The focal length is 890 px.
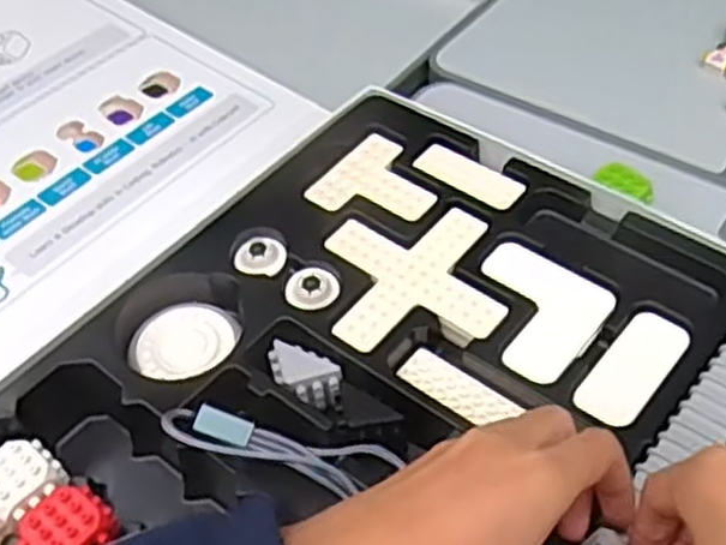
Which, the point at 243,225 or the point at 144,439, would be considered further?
the point at 243,225

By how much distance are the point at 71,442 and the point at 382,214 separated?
0.199m

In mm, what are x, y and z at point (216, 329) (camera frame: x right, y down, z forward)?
(-75, 29, 459)

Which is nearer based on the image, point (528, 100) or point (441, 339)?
point (441, 339)

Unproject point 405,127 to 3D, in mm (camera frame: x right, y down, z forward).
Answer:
(25, -86, 529)

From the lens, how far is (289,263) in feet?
1.549

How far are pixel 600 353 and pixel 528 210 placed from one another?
0.327ft

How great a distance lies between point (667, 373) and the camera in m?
0.409

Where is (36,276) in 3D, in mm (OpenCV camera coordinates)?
(-191, 2, 526)

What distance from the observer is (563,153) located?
547mm

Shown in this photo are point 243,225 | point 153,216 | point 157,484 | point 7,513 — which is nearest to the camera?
point 7,513

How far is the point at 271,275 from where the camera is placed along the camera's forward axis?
467 millimetres

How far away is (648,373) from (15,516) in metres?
0.291

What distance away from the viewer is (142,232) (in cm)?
54.6

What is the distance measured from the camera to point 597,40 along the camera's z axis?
66.4 centimetres

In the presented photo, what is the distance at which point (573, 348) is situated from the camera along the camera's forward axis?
42.4 centimetres

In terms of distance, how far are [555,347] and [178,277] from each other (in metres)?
0.194

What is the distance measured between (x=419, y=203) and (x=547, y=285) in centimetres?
8.8

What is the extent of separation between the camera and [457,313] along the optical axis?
0.441 metres

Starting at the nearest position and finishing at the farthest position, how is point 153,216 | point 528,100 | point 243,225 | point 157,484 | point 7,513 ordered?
point 7,513, point 157,484, point 243,225, point 153,216, point 528,100

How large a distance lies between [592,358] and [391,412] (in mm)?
98

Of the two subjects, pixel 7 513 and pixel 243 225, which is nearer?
pixel 7 513

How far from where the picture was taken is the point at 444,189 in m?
0.497
